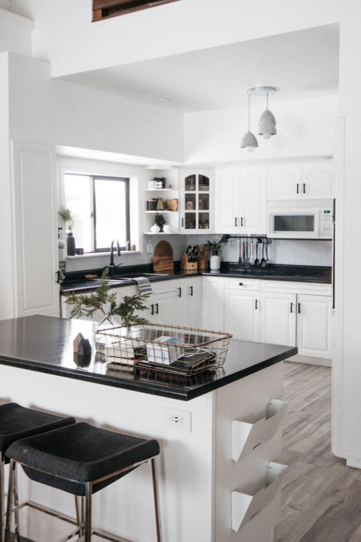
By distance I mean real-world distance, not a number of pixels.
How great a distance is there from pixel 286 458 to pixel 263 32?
271cm

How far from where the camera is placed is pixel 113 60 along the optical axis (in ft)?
14.1

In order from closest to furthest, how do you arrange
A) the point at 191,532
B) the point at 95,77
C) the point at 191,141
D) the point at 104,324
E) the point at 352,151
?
the point at 191,532, the point at 104,324, the point at 352,151, the point at 95,77, the point at 191,141

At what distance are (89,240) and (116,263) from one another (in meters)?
0.45

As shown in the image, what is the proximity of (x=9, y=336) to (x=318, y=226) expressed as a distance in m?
3.90

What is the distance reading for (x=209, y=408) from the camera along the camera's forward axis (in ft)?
7.29

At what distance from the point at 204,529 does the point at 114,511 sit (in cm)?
48

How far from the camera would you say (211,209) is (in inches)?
266

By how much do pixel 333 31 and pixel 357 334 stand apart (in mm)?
1844

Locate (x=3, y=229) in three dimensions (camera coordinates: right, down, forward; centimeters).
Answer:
(-139, -32, 452)

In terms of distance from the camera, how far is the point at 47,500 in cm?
280

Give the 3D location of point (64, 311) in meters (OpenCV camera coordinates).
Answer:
(-1.00, 0.35, 4.95)

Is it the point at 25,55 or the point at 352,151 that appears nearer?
the point at 352,151

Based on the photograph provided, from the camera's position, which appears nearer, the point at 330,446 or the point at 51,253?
the point at 330,446

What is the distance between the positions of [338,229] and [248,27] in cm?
141

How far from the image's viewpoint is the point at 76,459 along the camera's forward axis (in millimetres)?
2121

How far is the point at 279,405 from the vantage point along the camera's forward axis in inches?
102

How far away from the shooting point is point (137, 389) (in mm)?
2166

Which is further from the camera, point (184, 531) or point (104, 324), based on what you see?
point (104, 324)

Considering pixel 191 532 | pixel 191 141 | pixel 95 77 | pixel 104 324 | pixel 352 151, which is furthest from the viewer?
pixel 191 141

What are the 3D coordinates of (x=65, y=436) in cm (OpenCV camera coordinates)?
(-46, 67, 232)

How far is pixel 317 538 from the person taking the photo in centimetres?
281

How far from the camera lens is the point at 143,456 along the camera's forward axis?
2.17 meters
